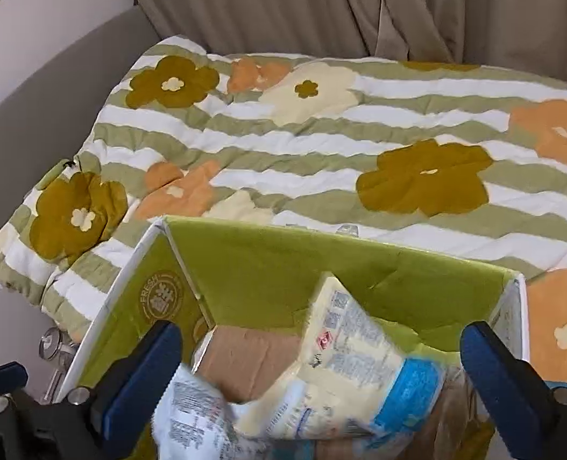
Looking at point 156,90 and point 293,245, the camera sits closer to point 293,245.
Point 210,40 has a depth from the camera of 114 centimeters.
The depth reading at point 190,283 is 26 centimeters.
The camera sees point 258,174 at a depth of 71 centimeters.
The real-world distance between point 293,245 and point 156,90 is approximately 92 centimeters.
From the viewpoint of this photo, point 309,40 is 106 centimeters away.
